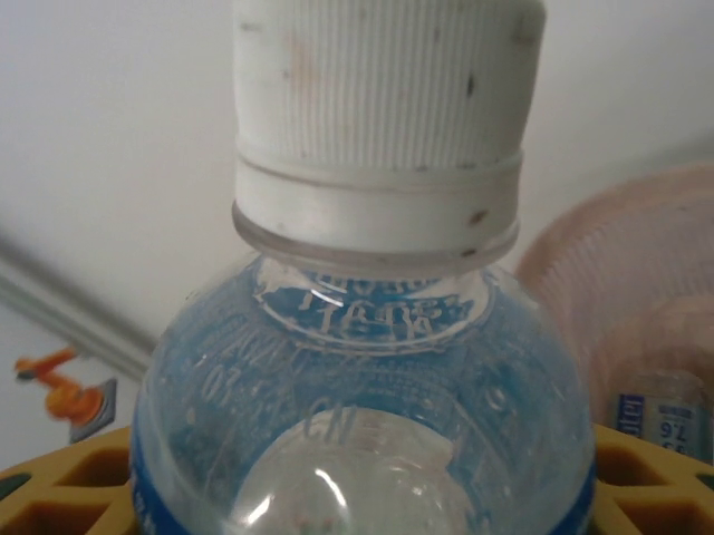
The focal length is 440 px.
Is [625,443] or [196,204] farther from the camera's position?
[196,204]

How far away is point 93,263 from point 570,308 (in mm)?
723

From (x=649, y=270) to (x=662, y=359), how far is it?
7.8cm

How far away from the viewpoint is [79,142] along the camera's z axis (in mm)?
533

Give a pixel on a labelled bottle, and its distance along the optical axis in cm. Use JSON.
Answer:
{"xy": [664, 415], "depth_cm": 27.9}

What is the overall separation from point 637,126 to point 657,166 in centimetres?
4.9

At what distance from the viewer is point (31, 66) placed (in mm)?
474

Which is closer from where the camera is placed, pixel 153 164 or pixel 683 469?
pixel 683 469

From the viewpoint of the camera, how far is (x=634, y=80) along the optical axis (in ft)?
1.144

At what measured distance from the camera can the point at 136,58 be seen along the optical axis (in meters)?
0.437

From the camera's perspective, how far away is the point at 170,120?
1.579ft

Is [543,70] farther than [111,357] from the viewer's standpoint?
No

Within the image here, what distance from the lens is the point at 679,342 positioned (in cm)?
30.1

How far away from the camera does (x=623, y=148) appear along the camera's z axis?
15.35 inches

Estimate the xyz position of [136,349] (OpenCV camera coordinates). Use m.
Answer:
(-0.426, 0.159, 0.840)

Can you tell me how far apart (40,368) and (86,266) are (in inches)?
7.17

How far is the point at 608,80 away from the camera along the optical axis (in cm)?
35.3

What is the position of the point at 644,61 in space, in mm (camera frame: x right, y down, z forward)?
(222, -159, 338)
